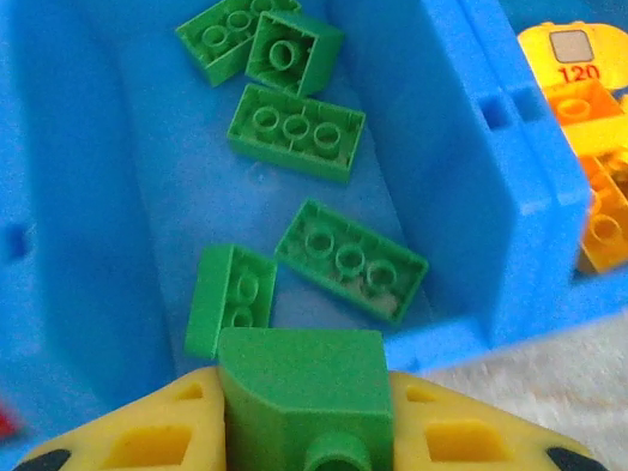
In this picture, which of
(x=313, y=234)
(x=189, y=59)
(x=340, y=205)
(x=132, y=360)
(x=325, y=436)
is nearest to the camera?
(x=325, y=436)

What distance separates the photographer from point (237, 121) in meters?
0.237

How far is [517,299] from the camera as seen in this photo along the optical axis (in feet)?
0.518

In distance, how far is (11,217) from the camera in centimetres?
12.9

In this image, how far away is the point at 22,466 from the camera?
2.34 inches

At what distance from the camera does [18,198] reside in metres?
0.131

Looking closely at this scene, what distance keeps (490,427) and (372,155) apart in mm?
196

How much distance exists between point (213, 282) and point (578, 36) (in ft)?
0.704

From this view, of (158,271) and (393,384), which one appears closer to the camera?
(393,384)

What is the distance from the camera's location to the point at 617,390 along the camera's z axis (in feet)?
0.732

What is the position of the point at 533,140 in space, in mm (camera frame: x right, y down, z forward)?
(63, -27, 136)

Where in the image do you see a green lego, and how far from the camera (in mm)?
(305, 386), 71 mm

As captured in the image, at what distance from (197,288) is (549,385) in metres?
0.169

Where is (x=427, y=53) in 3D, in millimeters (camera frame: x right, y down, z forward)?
(38, -62, 159)

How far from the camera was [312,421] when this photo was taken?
67 mm

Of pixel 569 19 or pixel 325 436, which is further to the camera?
pixel 569 19

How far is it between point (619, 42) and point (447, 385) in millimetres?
189

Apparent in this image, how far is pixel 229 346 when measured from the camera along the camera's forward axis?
80 millimetres
